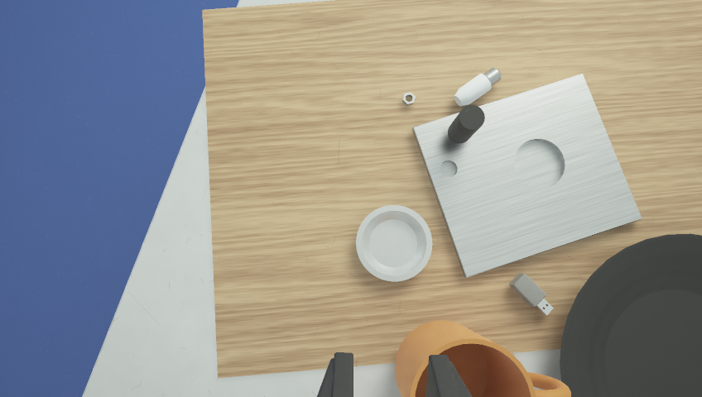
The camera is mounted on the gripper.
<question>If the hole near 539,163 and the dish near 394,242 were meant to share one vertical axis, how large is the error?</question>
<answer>13.9 cm</answer>
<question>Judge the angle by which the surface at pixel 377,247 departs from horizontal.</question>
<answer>0 deg</answer>
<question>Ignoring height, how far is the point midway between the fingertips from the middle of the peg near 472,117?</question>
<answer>16.7 cm</answer>
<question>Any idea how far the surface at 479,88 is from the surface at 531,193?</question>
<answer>9.7 cm</answer>
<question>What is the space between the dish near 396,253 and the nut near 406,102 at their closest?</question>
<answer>8.8 cm</answer>
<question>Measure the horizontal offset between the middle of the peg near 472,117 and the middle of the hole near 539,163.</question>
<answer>7.1 cm</answer>
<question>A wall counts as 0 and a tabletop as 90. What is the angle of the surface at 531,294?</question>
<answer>89 deg</answer>
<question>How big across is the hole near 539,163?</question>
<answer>4.2 cm</answer>
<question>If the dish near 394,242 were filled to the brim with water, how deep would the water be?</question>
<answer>0.8 cm</answer>
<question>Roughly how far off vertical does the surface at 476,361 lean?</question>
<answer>90 deg</answer>
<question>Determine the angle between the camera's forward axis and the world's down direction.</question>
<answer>8 deg</answer>
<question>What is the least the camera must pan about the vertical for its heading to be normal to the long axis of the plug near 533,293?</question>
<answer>46 deg</answer>
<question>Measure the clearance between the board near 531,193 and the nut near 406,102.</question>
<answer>2.1 cm</answer>
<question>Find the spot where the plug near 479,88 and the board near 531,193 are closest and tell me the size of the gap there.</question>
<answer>0.4 cm</answer>
